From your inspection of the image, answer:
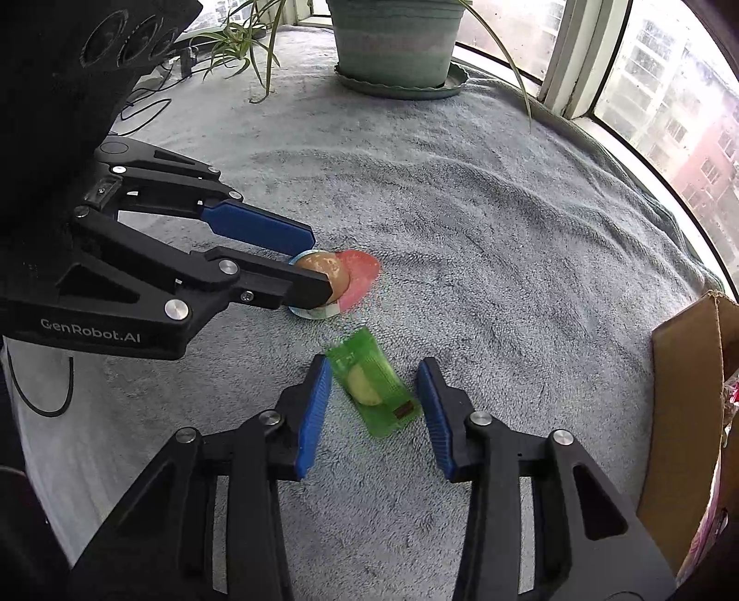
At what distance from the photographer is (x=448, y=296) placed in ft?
0.454

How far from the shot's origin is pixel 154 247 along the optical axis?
0.224 ft

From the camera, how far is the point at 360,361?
0.122 meters

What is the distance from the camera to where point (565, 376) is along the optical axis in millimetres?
117

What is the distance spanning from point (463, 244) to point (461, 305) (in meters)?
0.038

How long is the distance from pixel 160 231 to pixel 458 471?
221 millimetres

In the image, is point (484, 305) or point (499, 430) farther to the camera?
point (484, 305)

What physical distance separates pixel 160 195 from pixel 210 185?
0.026 meters

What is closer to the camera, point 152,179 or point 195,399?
point 152,179

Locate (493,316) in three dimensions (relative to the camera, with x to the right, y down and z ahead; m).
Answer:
(0.061, 0.012, 0.132)

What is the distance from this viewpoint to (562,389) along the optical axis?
11.4cm

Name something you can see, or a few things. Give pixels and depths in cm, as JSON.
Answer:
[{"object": "green packet", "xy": [373, 387], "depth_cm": 11.6}]

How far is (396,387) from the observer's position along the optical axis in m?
0.117

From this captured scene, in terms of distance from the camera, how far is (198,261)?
0.079 meters

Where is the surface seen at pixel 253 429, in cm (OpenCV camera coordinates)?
(-3.4, 4.0, 7.0)

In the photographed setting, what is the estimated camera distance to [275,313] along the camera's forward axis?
0.135 m

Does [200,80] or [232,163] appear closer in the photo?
[232,163]

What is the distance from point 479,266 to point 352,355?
82 millimetres
